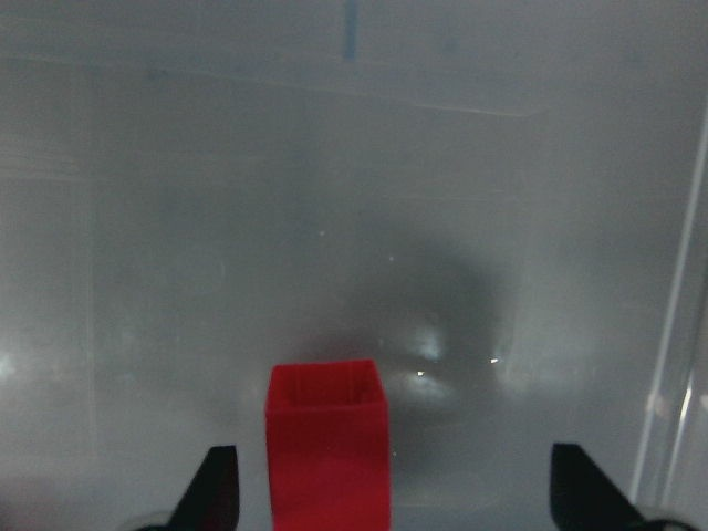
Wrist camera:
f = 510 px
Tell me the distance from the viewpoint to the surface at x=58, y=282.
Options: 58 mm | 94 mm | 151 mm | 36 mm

151 mm

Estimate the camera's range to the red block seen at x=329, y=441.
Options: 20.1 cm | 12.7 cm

12.7 cm

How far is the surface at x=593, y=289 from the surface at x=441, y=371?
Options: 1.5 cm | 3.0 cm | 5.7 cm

5.7 cm

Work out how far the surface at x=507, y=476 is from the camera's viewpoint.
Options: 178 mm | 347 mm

178 mm

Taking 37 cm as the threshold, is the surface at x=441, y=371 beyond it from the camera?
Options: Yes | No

No

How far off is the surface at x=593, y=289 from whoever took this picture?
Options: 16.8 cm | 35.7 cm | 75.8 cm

16.8 cm

